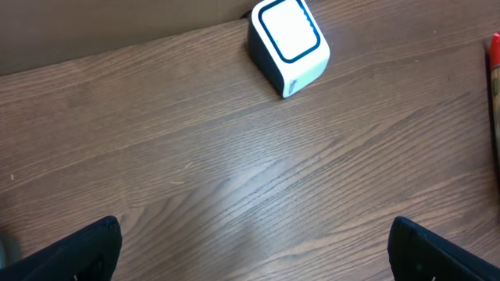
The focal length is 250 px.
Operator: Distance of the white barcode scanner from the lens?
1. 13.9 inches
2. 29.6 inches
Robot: 1
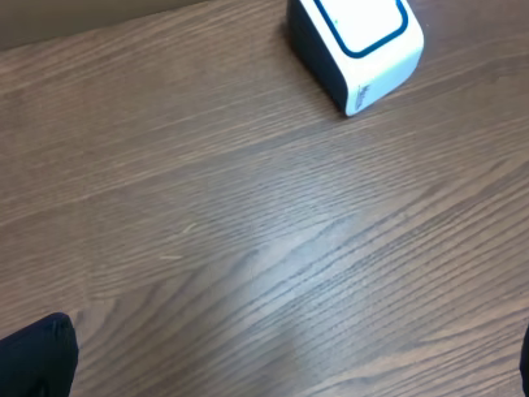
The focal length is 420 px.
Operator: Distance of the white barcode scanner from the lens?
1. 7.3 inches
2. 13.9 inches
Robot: 2
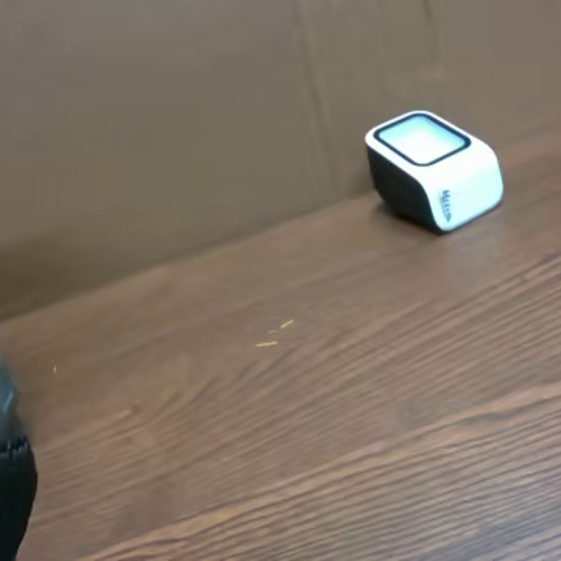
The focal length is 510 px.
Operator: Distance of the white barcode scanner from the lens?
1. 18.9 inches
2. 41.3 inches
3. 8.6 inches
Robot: 1
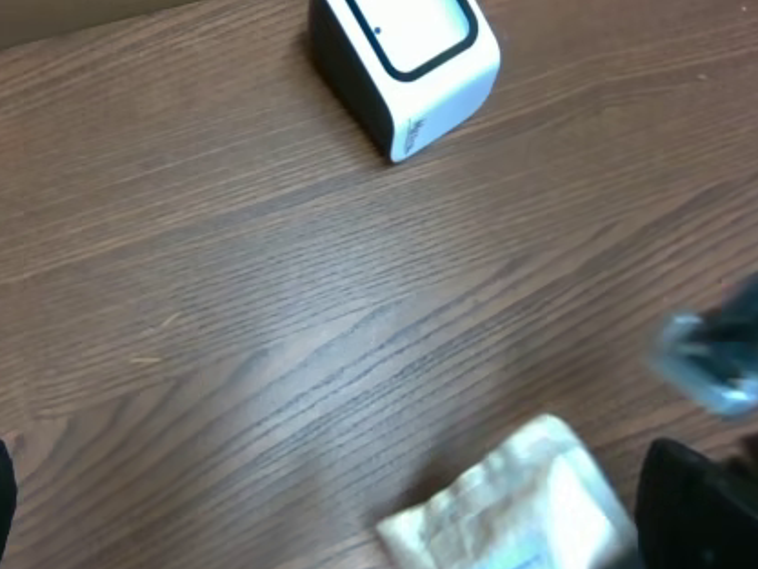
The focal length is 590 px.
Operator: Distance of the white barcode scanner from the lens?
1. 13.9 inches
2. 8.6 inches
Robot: 1
